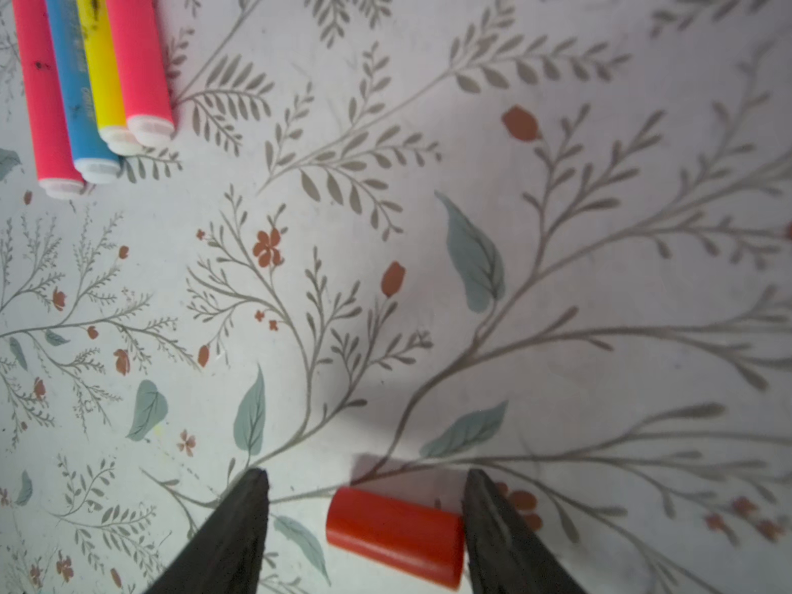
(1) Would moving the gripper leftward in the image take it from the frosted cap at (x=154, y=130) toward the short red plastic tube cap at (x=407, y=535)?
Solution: no
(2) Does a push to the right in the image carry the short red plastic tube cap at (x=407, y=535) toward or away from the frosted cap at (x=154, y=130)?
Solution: away from
